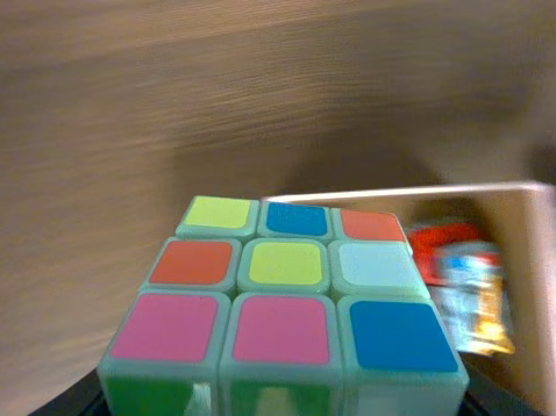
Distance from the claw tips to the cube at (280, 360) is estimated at 38 mm.
